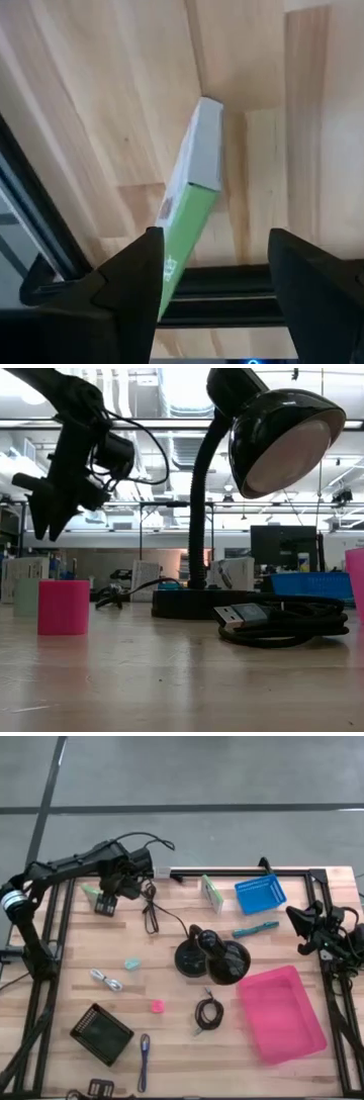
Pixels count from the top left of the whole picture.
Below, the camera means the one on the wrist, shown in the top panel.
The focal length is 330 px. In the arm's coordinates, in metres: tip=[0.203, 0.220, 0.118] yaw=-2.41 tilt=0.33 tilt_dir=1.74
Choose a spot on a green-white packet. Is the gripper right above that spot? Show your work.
Green-white packet: pixel (192, 187)
Going straight down, the gripper lands at: (227, 181)
Error right in the picture ≈ -0.013 m
Error up in the picture ≈ 0.002 m
Picture right, in the arm's axes = (cos(yaw), sin(yaw)) = (cos(-2.41), sin(-2.41)) = (-0.744, -0.668)
Picture up, in the arm's axes = (-sin(yaw), cos(yaw)) = (0.668, -0.744)
Move = error right * picture right + error up * picture up = -0.013 * (-0.744, -0.668) + 0.002 * (0.668, -0.744) = (0.011, 0.007) m
Goal = tip + move = (0.203, 0.220) + (0.011, 0.007) = (0.214, 0.227) m
Length of the move = sqrt(0.011^2 + 0.007^2) = 0.013 m
Lined up (within 0.02 m)? 0.013 < 0.02, so yes
